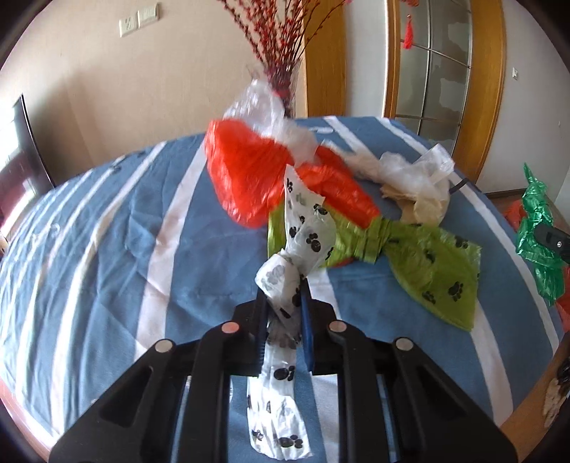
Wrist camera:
How much distance separates the camera from the surface at [314, 206]? Use a full sentence.
From the viewpoint of this photo, the surface at [314, 206] is 127 mm away.
Taking depth into account, what's the distance between the surface at [350, 341] and the surface at [259, 184]? Use a full sentence.
As the crow flies, the surface at [350, 341] to the surface at [259, 184] is 133 mm.
Estimate the distance between the camera and the surface at [259, 184]. Use a full sentence.
The surface at [259, 184] is at a depth of 167 mm.
How far back from the lens is the surface at [314, 78]? Use a full sentence.
The camera's distance to the surface at [314, 78] comes out to 662 mm.
Based on this photo, what's the distance between the surface at [314, 78] and the surface at [130, 86]? Use a full sentence.
The real-world distance between the surface at [314, 78] and the surface at [130, 86] is approximately 722 mm.
The surface at [130, 86] is how far from the camera? Use a full sentence.
The depth of the surface at [130, 86] is 546 mm.
Compute the depth of the surface at [350, 341] in camera coordinates. Use a full sentence.
The depth of the surface at [350, 341] is 66 mm.
